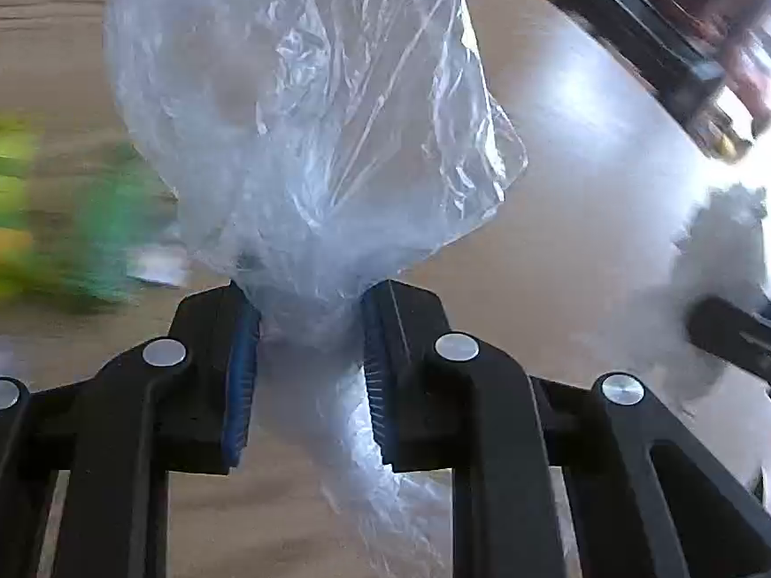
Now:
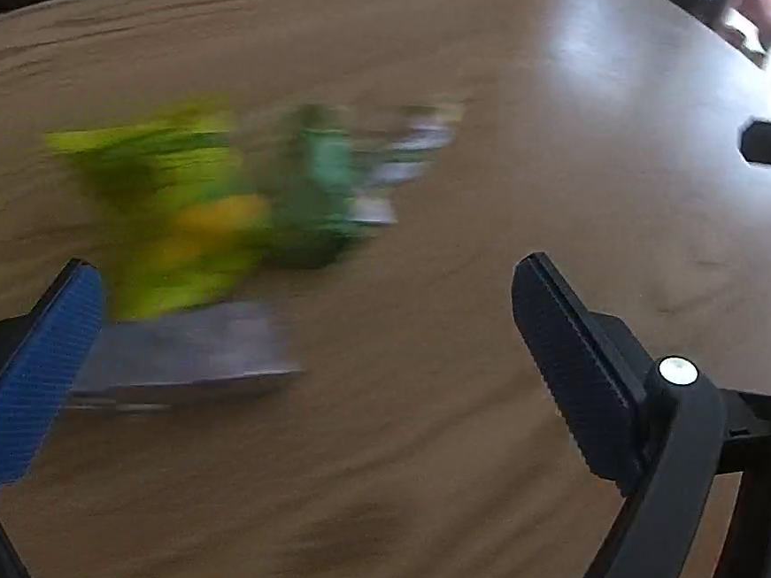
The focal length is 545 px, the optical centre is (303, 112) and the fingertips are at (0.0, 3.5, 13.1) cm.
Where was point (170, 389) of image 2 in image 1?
out of view
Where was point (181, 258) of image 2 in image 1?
out of view
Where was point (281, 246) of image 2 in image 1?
[41, 285]
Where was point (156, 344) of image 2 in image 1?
out of view
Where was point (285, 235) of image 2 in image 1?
[44, 277]
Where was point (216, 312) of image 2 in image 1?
out of view
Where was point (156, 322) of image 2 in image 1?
out of view
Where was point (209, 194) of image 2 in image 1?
out of view
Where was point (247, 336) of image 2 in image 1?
out of view
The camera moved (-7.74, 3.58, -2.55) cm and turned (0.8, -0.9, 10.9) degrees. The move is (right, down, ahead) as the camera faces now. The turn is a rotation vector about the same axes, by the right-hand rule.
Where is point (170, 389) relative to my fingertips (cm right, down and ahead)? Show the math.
Same point in image 1: out of view, so can't triangulate
Estimated depth ≈ 16.6 cm
Right of the camera ≈ -4.6 cm
Down from the camera ≈ 9.5 cm
From the fingertips = (right, down, depth) - fingertips = (-4.6, 9.5, 16.6) - (0.0, 3.5, 13.1) = (-4.6, 6.0, 3.5) cm
Between the fingers? no
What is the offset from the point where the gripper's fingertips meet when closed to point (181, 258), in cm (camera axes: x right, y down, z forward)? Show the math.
Same point in image 1: out of view, so can't triangulate
Estimated depth ≈ 19.6 cm
Right of the camera ≈ -4.6 cm
Down from the camera ≈ 5.5 cm
From the fingertips = (right, down, depth) - fingertips = (-4.6, 5.5, 19.6) - (0.0, 3.5, 13.1) = (-4.6, 2.0, 6.5) cm
Between the fingers? no
